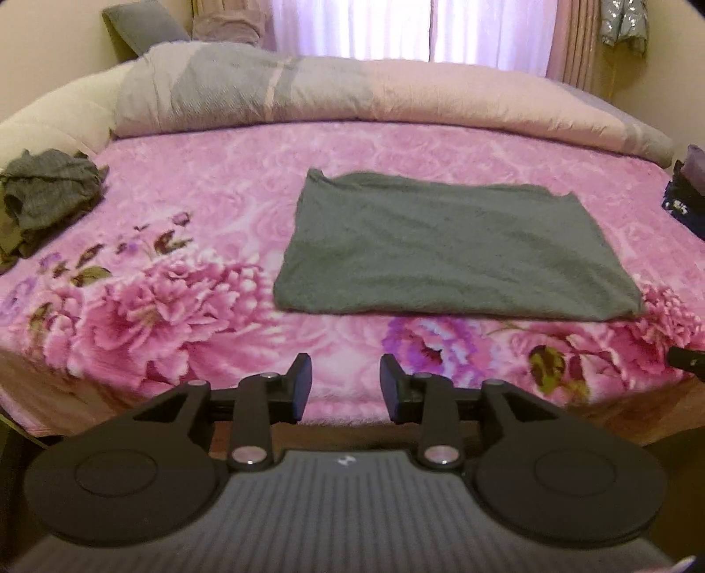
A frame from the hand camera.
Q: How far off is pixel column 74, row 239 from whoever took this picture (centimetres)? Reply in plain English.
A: Pixel column 74, row 239 lies at roughly 43.6 centimetres from the camera.
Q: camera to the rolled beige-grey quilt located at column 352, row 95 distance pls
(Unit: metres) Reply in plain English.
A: The rolled beige-grey quilt located at column 352, row 95 is at a depth of 0.721 metres.
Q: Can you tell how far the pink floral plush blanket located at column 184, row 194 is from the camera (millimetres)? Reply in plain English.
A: In this image, the depth of the pink floral plush blanket located at column 184, row 194 is roughly 522 millimetres.
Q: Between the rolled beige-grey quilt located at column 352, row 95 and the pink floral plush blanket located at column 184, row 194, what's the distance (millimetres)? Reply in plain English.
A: Measured point to point, the rolled beige-grey quilt located at column 352, row 95 and the pink floral plush blanket located at column 184, row 194 are 481 millimetres apart.
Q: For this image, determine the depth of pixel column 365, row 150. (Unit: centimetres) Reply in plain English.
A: The distance between the lens and pixel column 365, row 150 is 62.0 centimetres.
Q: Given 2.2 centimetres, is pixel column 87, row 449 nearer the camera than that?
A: Nope.
